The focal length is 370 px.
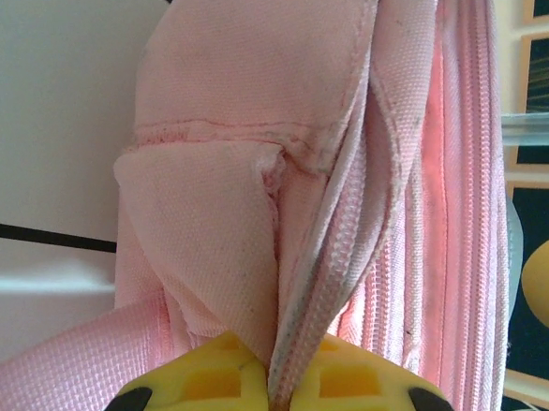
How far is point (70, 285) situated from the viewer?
123mm

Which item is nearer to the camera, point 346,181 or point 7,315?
point 346,181

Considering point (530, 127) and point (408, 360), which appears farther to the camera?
point (530, 127)

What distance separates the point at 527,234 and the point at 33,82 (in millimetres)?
732

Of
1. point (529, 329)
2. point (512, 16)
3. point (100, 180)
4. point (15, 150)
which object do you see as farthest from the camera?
point (529, 329)

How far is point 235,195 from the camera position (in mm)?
77

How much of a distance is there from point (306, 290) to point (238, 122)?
40mm

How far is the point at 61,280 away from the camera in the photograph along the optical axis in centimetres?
12.0

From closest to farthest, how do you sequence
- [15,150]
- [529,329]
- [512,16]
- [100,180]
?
[15,150]
[100,180]
[512,16]
[529,329]

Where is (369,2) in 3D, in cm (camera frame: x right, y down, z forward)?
(1.9, -4.0, 7.4)

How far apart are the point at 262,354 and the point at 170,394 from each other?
22mm

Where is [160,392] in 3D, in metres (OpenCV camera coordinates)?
(-0.019, 0.032, 0.061)

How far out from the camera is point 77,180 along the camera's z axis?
0.400 feet

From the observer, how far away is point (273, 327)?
7.5cm

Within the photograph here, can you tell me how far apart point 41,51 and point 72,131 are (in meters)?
0.025

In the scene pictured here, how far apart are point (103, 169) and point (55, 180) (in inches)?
0.66

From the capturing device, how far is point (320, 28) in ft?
0.253

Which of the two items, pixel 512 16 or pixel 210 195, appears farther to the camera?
pixel 512 16

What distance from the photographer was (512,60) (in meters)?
0.513

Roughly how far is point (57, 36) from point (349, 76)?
9.6cm

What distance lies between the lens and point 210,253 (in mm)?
79

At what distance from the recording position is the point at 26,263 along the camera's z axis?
0.111 meters

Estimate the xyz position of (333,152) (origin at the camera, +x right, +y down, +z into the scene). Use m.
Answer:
(0.011, -0.010, 0.070)
